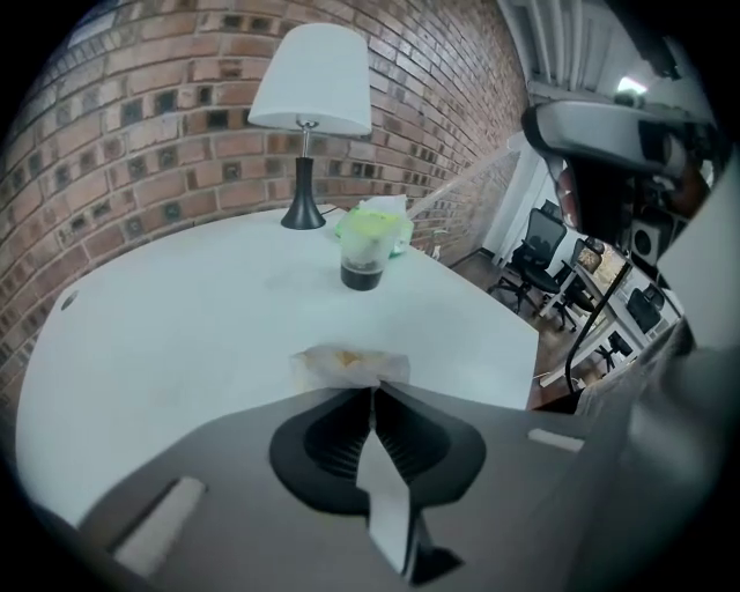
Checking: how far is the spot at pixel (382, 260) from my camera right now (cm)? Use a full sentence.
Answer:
The spot at pixel (382, 260) sits 20.1 cm from the camera.
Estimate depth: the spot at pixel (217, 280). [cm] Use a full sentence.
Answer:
The camera sees the spot at pixel (217, 280) at a depth of 18.3 cm.
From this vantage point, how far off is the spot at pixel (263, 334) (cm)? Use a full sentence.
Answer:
The image puts the spot at pixel (263, 334) at a depth of 14.4 cm.
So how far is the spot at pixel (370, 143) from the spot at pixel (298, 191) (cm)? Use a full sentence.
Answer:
The straight-line distance between the spot at pixel (370, 143) and the spot at pixel (298, 191) is 36.3 cm.
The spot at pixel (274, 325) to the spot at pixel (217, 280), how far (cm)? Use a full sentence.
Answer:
Going straight from the spot at pixel (274, 325) to the spot at pixel (217, 280) covers 11.9 cm.
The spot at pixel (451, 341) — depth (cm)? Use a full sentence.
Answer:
The camera depth at the spot at pixel (451, 341) is 17.2 cm.
